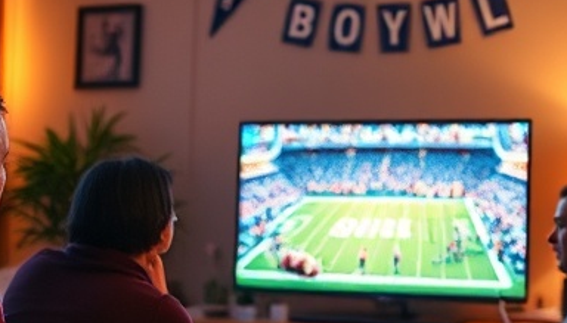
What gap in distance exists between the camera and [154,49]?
5.41m

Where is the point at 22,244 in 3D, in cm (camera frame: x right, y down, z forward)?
(-118, 38, 533)

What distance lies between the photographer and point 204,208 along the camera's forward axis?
17.2 feet

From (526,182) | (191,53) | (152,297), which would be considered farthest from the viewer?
(191,53)

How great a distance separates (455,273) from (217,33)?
1599 mm

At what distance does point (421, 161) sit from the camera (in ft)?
15.1

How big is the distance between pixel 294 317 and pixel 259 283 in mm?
231

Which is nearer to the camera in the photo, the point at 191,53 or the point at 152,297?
the point at 152,297

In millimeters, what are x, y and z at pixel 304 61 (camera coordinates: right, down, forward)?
(95, -438, 5122)

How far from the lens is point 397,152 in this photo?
15.3 feet

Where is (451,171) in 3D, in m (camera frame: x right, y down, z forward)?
(0.66, 0.04, 4.56)

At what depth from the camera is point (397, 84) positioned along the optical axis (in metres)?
4.97

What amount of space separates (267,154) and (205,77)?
602mm

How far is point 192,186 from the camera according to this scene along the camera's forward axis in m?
5.28

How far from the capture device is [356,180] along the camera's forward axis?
185 inches

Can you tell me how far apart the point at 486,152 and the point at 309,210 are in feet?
2.52

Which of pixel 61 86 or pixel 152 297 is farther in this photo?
pixel 61 86

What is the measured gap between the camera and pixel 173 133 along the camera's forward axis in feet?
17.5

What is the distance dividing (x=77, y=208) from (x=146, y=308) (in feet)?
1.02

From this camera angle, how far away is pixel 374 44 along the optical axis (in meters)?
5.02

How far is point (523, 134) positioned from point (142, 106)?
72.2 inches

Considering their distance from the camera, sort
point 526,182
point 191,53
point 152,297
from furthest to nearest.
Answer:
point 191,53, point 526,182, point 152,297

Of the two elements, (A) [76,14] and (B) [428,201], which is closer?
(B) [428,201]
